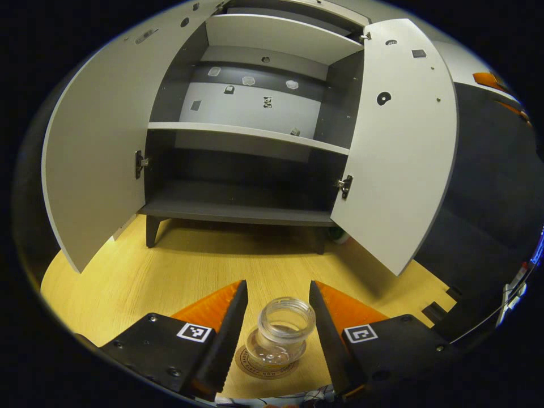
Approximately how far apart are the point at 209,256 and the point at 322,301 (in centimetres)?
35.3

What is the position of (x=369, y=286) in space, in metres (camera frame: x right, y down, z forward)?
(0.240, 0.232, 0.358)

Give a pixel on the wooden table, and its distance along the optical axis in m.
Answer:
(156,277), 0.292 m

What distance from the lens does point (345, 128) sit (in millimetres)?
410

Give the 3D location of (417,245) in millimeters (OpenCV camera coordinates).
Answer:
(205, 65, 189)

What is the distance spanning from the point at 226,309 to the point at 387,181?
1.003 feet

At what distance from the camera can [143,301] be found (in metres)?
0.225

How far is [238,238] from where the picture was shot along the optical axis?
1.607 feet

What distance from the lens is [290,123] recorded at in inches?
22.57

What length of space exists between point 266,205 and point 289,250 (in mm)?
153

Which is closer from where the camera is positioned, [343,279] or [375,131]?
[375,131]

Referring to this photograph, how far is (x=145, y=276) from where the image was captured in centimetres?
28.3

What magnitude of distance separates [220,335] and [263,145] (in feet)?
1.900

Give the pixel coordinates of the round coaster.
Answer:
[265, 370]

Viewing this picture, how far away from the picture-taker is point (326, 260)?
449 millimetres

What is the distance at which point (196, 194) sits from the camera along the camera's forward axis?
435 millimetres

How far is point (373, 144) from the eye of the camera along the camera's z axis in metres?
0.296

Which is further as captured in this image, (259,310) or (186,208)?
(186,208)

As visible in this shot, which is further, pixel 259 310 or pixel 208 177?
pixel 208 177
